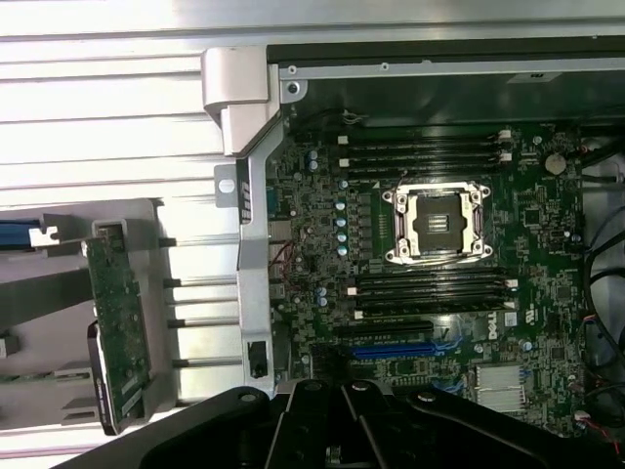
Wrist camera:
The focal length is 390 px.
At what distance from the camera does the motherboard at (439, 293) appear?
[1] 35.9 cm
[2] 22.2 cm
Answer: 1
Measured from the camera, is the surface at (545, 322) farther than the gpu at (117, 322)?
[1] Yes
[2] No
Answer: 1
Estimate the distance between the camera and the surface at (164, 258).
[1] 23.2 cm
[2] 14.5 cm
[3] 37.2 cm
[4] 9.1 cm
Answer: 3
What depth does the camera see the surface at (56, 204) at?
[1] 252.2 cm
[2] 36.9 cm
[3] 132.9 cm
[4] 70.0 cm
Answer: 2
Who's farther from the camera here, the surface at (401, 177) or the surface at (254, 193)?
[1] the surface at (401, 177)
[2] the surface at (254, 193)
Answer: 1
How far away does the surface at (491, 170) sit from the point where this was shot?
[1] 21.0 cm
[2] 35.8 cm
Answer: 2
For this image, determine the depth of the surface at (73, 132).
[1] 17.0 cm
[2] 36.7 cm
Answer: 2
